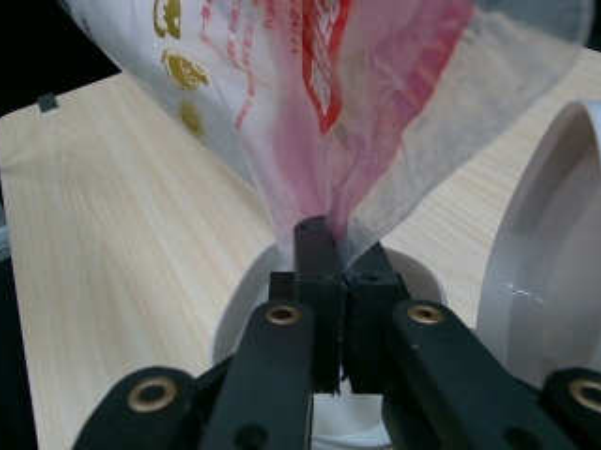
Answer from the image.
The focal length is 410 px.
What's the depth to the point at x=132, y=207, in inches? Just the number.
13.7
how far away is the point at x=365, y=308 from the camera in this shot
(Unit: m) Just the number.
0.078
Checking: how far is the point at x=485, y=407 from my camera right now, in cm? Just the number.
5.1
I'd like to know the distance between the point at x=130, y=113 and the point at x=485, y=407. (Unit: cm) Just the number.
48.8
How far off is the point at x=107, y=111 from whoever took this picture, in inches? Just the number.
18.5
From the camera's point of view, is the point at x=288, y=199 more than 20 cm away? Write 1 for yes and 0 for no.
0
